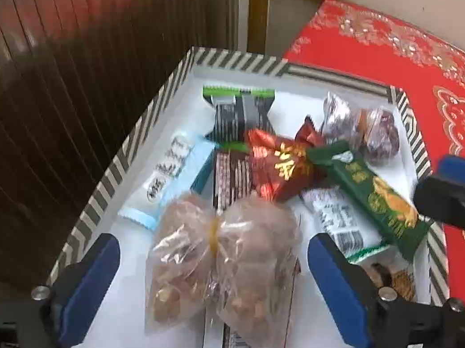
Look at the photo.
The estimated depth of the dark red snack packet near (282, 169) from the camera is 17.2 cm.
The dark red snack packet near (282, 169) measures 3.7 cm across.
